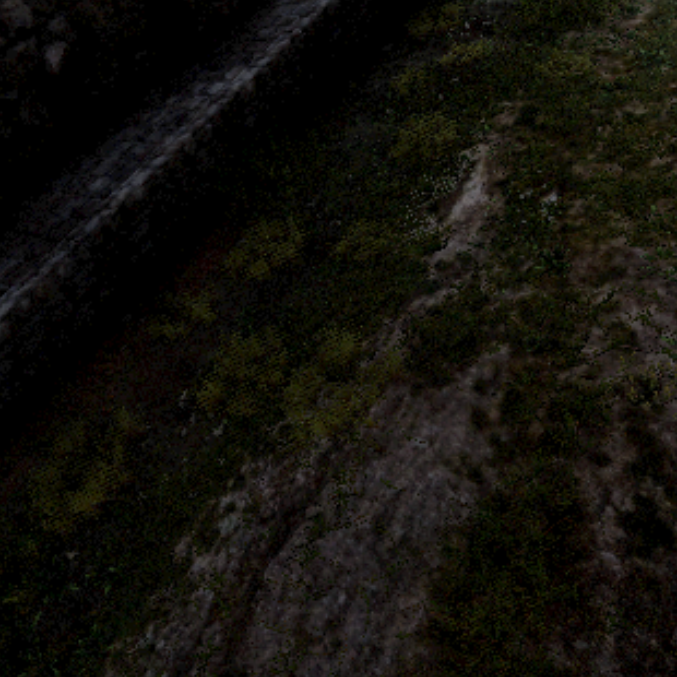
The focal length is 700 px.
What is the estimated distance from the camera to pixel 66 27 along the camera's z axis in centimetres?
800

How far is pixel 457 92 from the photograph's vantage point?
8139 mm

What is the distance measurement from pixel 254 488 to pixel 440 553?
1444 mm

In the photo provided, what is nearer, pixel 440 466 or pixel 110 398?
pixel 440 466

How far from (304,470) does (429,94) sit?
5.31 m

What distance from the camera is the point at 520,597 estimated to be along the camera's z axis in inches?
163

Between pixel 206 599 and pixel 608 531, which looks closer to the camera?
pixel 608 531

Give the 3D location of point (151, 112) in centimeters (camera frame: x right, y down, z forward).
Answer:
(-239, -291, 856)

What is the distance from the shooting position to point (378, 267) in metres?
6.45

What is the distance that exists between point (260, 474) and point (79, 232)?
330cm

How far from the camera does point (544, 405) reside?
4933mm

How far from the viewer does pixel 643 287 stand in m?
5.31

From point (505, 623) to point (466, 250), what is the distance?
124 inches

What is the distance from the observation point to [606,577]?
4063 mm

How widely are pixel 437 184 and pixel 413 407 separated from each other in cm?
278

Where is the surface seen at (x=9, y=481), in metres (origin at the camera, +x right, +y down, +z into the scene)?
(-2.82, 1.17, 6.19)

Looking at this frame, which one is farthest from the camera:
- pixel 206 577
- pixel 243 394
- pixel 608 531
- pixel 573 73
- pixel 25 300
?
pixel 573 73

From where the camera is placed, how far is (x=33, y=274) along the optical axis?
262 inches

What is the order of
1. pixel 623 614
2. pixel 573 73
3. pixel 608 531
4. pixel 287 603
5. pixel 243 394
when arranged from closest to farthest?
pixel 623 614, pixel 608 531, pixel 287 603, pixel 243 394, pixel 573 73

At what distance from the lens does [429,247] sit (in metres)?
6.26

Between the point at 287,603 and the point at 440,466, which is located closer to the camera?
the point at 287,603

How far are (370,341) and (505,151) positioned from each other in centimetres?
273

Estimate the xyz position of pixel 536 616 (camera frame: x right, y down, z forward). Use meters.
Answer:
(1.07, 1.46, 4.06)
